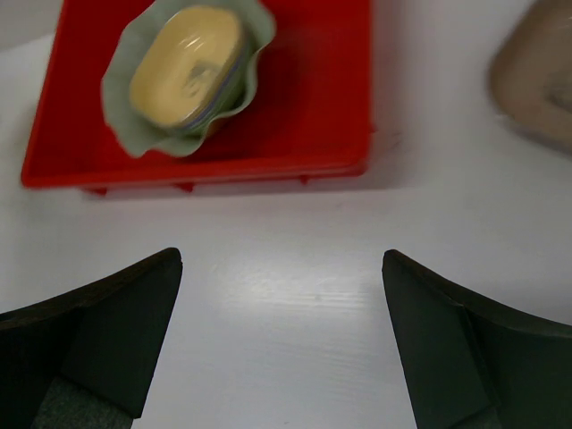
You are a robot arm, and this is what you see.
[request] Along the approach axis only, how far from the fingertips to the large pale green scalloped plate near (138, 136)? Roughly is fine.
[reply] About 24 cm.
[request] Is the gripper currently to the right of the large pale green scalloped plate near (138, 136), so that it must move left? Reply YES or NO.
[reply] YES.
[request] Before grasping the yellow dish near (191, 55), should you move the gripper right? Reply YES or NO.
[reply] NO.
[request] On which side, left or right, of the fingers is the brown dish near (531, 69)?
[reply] Right.
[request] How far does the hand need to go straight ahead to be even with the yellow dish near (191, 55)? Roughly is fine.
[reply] About 34 cm.
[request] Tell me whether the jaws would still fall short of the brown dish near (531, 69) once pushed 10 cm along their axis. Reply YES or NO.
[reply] YES.
